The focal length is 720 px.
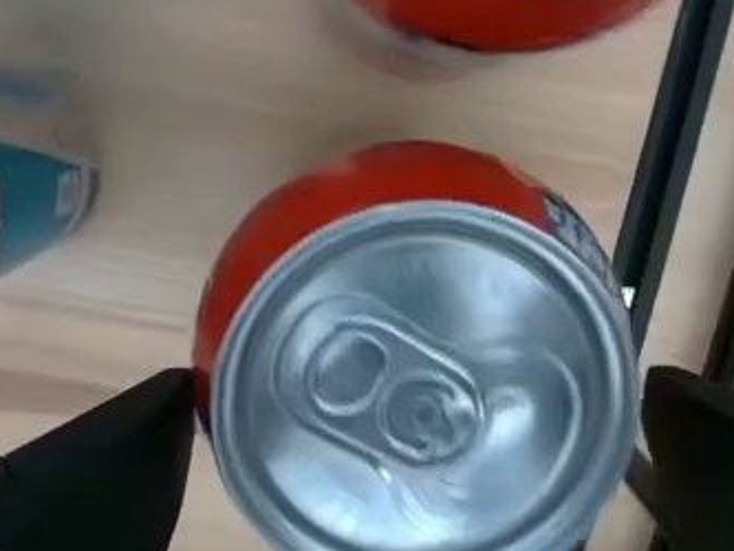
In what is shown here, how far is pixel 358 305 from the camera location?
0.324 ft

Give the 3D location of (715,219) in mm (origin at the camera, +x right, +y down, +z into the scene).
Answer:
(126, -20, 259)

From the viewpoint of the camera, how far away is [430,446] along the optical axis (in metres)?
0.101

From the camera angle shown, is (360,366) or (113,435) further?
(360,366)

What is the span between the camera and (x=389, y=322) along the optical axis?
0.325 feet

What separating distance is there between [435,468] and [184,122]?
144mm

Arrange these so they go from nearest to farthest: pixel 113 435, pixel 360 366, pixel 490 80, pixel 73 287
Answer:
pixel 113 435, pixel 360 366, pixel 490 80, pixel 73 287

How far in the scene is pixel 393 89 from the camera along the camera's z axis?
0.683 feet

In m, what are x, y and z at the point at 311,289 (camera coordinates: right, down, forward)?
(-0.008, 0.002, 0.098)

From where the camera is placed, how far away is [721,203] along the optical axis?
0.258 m

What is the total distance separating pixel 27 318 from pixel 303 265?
0.207 m

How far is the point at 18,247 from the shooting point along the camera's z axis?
0.158 m

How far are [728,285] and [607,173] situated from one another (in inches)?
3.35

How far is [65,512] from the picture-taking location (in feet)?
0.223

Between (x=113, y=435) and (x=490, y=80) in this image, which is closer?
(x=113, y=435)

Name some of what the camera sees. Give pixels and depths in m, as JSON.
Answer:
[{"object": "orange can", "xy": [419, 395], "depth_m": 0.100}]

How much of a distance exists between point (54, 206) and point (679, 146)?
196 mm

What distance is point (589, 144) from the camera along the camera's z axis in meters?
0.214
